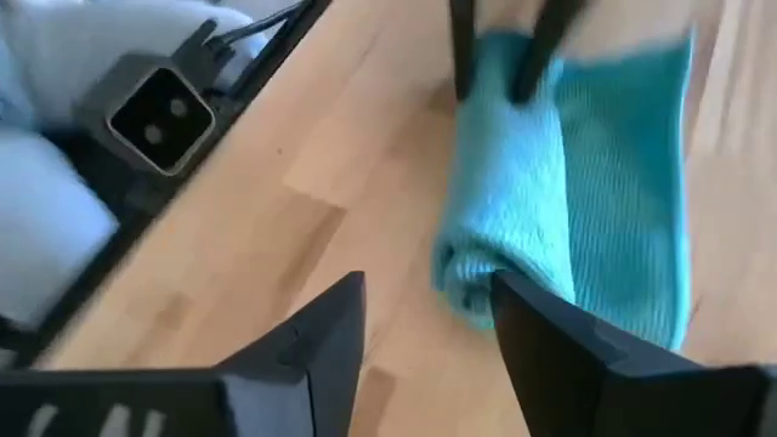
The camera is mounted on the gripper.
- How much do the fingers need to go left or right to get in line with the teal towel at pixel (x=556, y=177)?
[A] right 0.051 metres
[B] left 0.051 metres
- A
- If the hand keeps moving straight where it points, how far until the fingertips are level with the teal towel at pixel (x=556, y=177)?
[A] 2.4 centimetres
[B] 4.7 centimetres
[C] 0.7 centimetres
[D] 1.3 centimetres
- B
